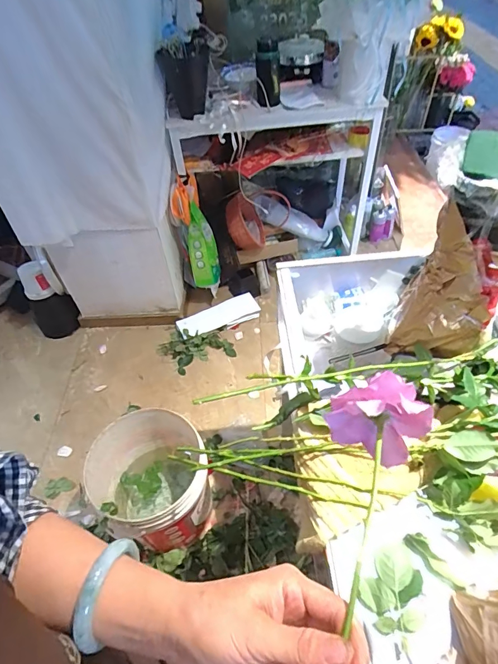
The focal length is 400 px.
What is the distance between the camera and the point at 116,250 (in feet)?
4.94

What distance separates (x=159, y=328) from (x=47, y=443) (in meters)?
0.61

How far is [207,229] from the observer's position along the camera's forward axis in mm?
1621

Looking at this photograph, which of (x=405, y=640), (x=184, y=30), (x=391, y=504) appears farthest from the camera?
(x=184, y=30)

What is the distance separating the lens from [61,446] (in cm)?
140.8

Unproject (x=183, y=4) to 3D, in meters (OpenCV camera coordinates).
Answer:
(-0.221, -1.115, 1.376)

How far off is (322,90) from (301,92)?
0.08 metres

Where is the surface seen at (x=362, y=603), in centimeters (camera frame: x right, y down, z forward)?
(12.5, 29.9, 44.5)

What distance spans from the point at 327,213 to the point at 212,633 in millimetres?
1967

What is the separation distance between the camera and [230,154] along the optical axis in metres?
1.46

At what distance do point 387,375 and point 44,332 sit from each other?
1.73 m

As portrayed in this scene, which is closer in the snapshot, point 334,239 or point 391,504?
point 391,504

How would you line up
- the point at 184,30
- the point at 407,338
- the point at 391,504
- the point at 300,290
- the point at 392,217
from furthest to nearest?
the point at 392,217 > the point at 184,30 > the point at 300,290 > the point at 407,338 > the point at 391,504

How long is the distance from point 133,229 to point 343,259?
0.89 metres

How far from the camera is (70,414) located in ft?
4.92

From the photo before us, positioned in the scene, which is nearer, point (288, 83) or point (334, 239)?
point (288, 83)

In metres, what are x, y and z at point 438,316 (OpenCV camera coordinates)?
(0.276, -0.022, 0.588)

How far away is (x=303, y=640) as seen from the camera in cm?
23.7

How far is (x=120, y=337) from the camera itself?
5.663 feet

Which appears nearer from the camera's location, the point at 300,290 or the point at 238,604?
the point at 238,604

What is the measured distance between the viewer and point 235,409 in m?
1.45

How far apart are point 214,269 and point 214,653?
59.60 inches

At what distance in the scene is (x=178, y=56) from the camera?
4.277 feet
